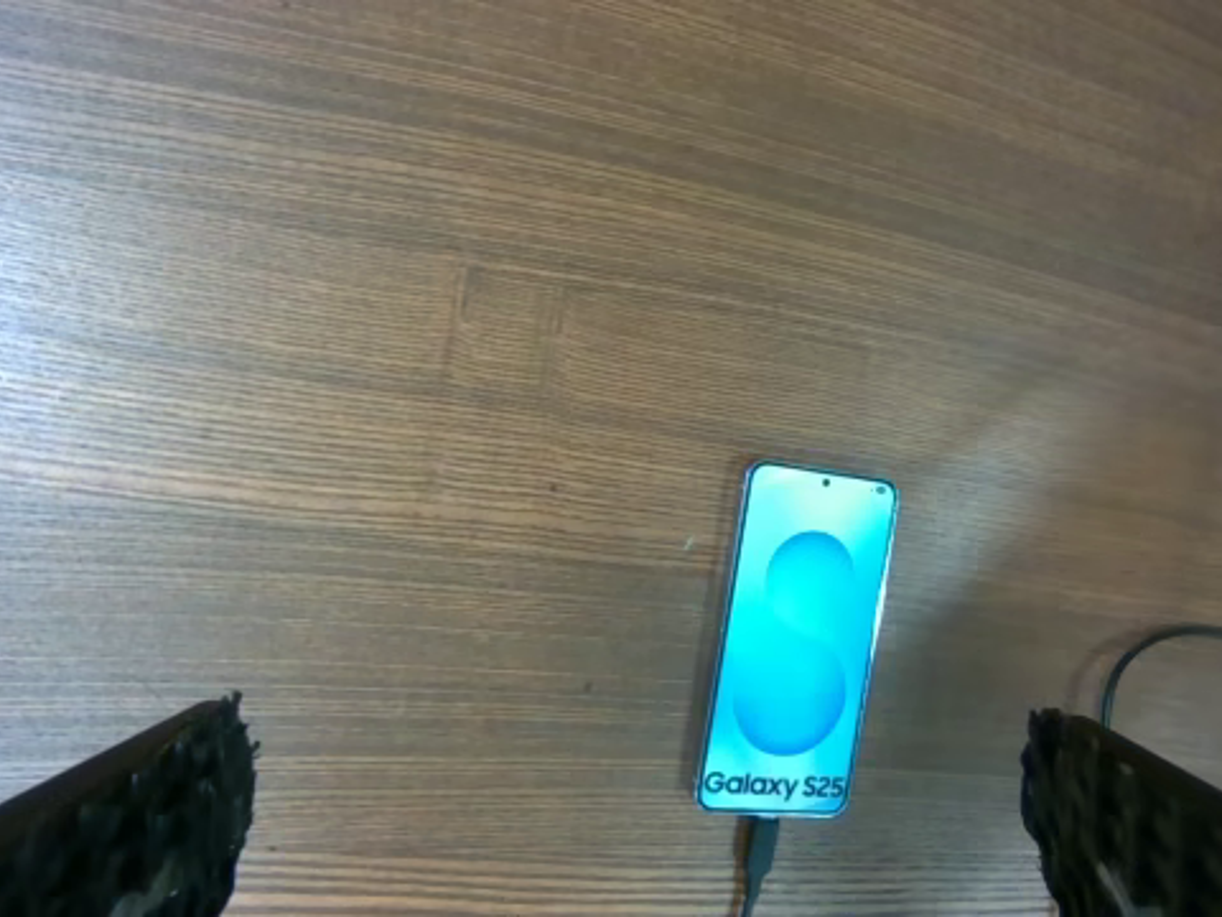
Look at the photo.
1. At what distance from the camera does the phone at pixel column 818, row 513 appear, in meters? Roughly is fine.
0.34 meters
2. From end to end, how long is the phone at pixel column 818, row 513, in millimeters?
145 millimeters
